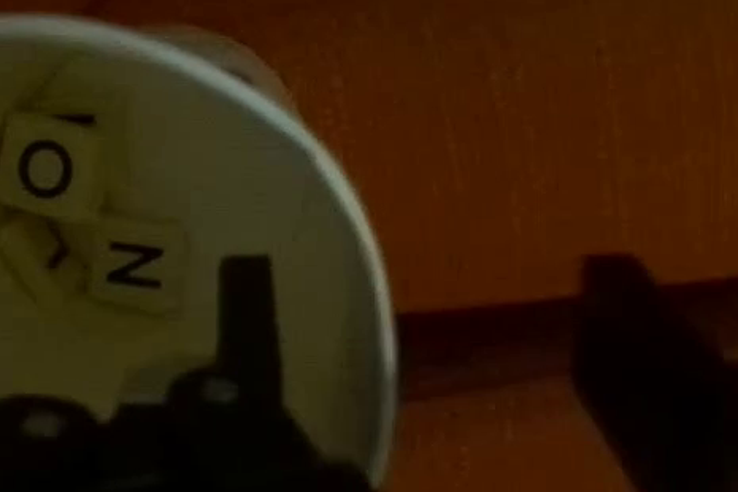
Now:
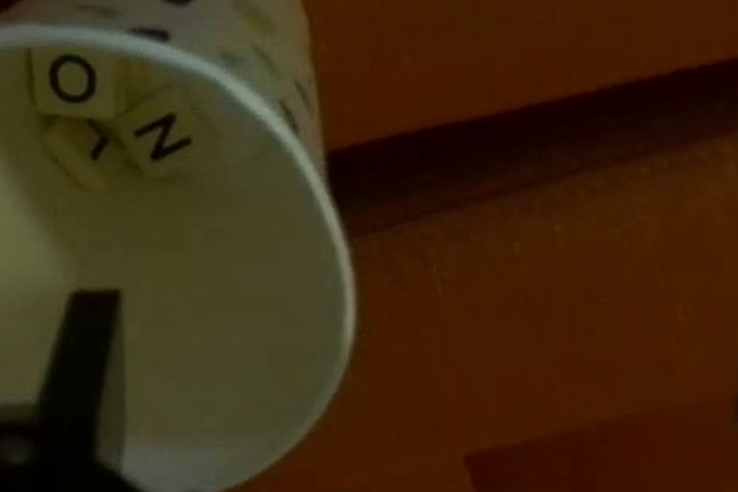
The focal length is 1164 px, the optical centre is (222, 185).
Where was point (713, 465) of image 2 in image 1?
out of view
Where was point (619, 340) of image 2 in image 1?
out of view
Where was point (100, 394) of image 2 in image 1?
on the gripper
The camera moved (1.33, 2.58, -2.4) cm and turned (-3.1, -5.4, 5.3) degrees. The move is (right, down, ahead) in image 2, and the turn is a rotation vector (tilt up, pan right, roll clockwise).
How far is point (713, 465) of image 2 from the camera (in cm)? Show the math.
In image 1: out of view, so can't triangulate
Depth by eye ~ 52.6 cm
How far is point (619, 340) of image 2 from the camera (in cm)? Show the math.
In image 1: out of view, so can't triangulate
Depth by eye ~ 30.1 cm
